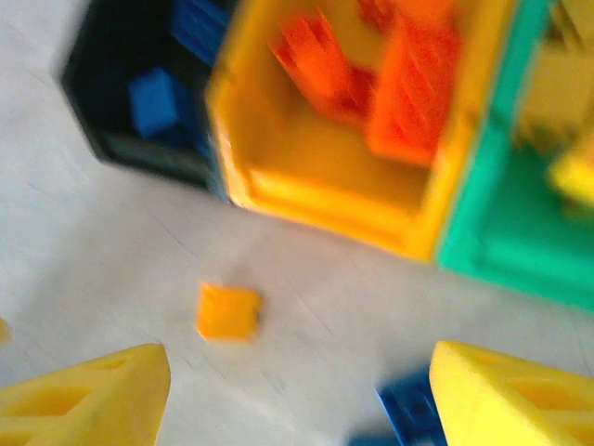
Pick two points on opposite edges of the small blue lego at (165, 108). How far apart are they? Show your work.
True size ≈ 4.4 cm
Opposite edges: (131, 115), (194, 104)
Size in pixels = √((194 − 131)² + (115 − 104)²) = 64 px
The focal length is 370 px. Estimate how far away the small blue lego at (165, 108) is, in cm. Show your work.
Depth = focal length × true size / size in pixels = 370 × 4.4 / 64 = 25.4 cm
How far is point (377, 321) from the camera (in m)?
0.216
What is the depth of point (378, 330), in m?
0.216
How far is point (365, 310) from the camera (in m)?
0.220
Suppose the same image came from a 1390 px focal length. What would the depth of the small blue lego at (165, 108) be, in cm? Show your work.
Depth = focal length × true size / size in pixels = 1390 × 4.4 / 64 = 95.6 cm
